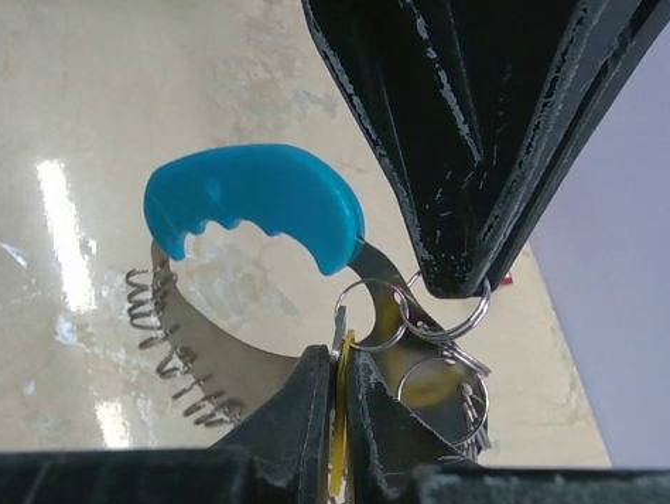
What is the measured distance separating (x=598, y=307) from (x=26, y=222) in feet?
2.01

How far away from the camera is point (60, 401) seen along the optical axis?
15.79 inches

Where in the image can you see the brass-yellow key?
[338,426]

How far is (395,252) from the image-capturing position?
1.995 feet

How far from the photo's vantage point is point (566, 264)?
27.29 inches

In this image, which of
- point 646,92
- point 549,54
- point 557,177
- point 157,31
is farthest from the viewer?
point 646,92

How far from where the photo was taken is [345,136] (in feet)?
2.07

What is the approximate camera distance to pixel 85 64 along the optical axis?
0.51 metres

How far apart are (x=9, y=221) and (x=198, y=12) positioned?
29.5 centimetres

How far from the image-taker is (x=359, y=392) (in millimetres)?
106

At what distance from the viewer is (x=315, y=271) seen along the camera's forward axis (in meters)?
0.55

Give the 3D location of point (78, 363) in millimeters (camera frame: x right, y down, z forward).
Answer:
(-194, 84, 416)

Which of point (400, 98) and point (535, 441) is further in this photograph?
point (535, 441)

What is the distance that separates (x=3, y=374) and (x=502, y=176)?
399 mm

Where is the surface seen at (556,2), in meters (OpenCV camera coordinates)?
(0.037, -0.042, 0.096)

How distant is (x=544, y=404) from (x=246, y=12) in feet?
1.84

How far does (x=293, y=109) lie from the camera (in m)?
0.61

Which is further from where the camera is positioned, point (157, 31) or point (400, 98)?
point (157, 31)
